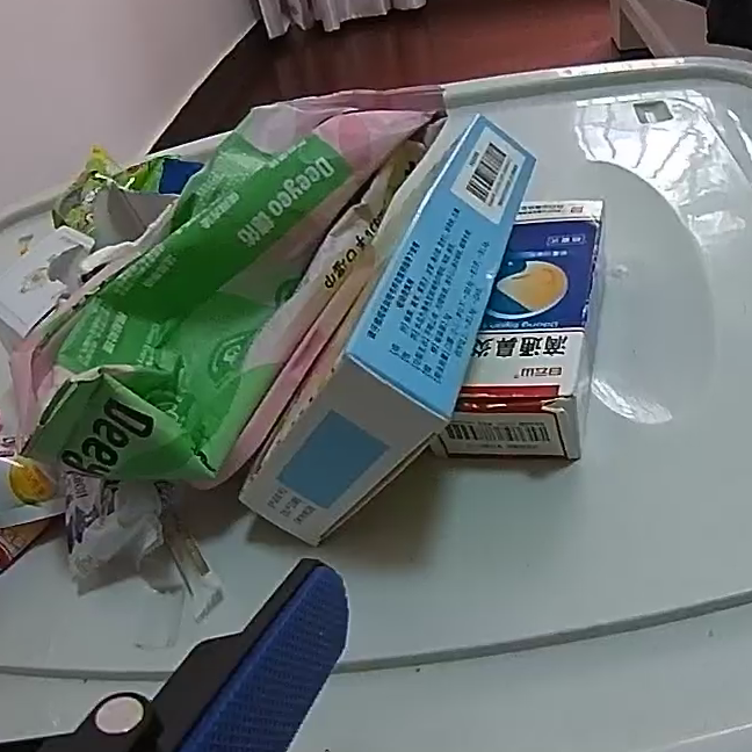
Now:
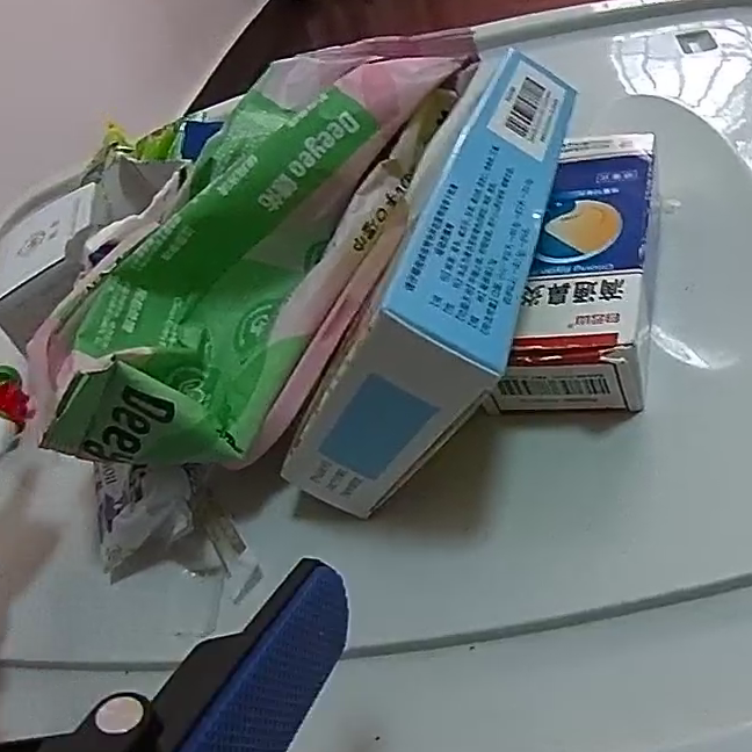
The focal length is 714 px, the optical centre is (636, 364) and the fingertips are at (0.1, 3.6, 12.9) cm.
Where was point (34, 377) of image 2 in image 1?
[16, 388]
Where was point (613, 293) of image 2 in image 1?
[556, 348]
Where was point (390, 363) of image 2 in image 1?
[348, 402]
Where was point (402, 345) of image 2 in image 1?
[360, 386]
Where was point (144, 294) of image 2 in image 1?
[125, 318]
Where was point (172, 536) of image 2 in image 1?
[142, 550]
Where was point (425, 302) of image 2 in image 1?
[384, 349]
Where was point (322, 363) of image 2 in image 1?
[289, 393]
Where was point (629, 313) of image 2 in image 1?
[570, 368]
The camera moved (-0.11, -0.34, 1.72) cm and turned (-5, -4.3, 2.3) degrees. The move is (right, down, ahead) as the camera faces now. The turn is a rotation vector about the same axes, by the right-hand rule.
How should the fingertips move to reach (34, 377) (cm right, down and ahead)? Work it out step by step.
Same point in image 1: (16, 388)
Lens distortion: too large to triangulate
Depth ≈ 16.4 cm
Right of the camera ≈ -18.9 cm
Down from the camera ≈ 0.4 cm
From the fingertips = (right, down, depth) - fingertips = (-18.9, 0.4, 16.4) - (0.1, 3.6, 12.9) = (-19.0, -3.2, 3.5) cm
Between the fingers? no
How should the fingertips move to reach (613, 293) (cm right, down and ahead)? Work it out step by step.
Same point in image 1: (556, 348)
Lens distortion: small
With the camera's turn undone = (556, 348) rotated by (5, 4.3, -2.3) degrees = (608, 288)
Disparity in x = 608 - 613 = -5 px, too small to triangulate
Depth ≈ 21.0 cm
Right of the camera = (x - centre x) × depth / focal length = (613 - 636) × 21.0 / 714 = -0.7 cm
Down from the camera = (y - centre y) × depth / focal length = (293 - 364) × 21.0 / 714 = -2.1 cm
From the fingertips = (right, down, depth) - fingertips = (-0.7, -2.1, 21.0) - (0.1, 3.6, 12.9) = (-0.8, -5.7, 8.1) cm
Between the fingers? no
